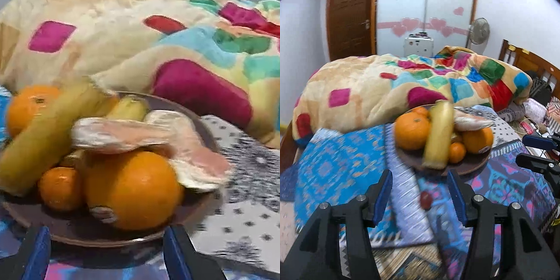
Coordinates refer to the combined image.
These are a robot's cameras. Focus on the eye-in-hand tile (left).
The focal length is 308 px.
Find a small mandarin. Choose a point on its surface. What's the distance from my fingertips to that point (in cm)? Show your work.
Where the fingertips would meet: pixel (107, 242), depth ~ 12.9 cm
Small mandarin: pixel (61, 189), depth ~ 21.3 cm
Forward = object depth - fingertip depth = 21.3 - 12.9 = 8.4 cm
Right of the fingertips ~ -3.1 cm
Down from the fingertips ~ -1.4 cm
Distance = sqrt(forward**2 + right**2 + down**2) = sqrt(8.4**2 + (-3.1)**2 + (-1.4)**2) = 9.1 cm
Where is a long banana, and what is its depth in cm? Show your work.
Pixel: (46, 136)
Edge pixels: (33, 118), (68, 152)
Span in the image = sqrt((68 - 33)**2 + (152 - 118)**2) = 49 px
Physical span ~ 3.5 cm
Depth = focal length * physical span / span in the image = 308 * 3.5 / 49 = 22.0 cm
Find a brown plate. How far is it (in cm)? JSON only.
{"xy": [64, 234], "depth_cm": 20.0}
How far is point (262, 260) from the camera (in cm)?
18.8
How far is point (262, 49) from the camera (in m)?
0.51
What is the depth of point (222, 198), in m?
0.24
